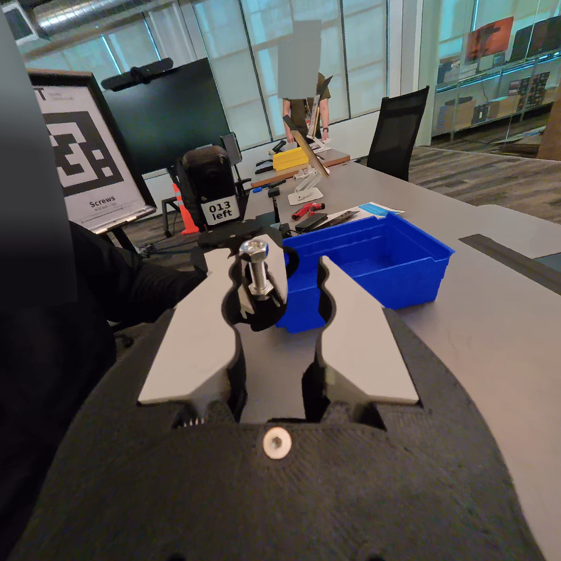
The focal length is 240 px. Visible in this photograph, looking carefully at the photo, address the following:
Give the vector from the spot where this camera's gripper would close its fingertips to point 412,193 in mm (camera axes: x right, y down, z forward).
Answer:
(491, -308, 724)

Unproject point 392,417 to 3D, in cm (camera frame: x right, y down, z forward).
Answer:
(2.8, 3.4, 5.8)

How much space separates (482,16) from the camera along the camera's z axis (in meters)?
3.547

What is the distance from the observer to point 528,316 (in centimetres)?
34.6

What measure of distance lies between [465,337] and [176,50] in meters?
5.248

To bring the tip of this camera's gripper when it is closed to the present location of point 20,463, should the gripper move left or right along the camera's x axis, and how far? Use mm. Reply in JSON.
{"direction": "left", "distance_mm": 219}

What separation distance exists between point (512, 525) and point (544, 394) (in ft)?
1.139

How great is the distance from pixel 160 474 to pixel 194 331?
4.2 cm

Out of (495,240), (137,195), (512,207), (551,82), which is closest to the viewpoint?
(495,240)

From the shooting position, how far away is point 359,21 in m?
3.797

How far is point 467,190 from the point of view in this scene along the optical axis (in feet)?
7.835

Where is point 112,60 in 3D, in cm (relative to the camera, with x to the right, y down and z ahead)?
(-270.1, -354.5, 379.4)

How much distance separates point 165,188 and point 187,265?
2816mm

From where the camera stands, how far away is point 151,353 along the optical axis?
0.073 m

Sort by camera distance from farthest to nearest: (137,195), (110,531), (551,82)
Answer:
(551,82)
(137,195)
(110,531)

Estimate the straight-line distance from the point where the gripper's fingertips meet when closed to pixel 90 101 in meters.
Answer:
0.704

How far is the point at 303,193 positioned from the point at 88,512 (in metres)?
1.306

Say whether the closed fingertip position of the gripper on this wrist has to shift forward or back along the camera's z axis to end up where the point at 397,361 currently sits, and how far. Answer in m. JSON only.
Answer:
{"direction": "back", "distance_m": 0.081}

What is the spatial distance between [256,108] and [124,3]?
2.066 m

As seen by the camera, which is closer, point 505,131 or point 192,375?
point 192,375

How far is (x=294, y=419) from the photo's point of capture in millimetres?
310

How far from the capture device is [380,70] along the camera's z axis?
163.51 inches

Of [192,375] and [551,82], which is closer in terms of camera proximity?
[192,375]

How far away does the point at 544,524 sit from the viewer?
0.192 m

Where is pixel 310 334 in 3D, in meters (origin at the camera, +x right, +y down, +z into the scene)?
(0.054, 0.098, 0.426)

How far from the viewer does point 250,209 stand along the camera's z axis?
4.310 feet

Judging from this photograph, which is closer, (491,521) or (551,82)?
(491,521)
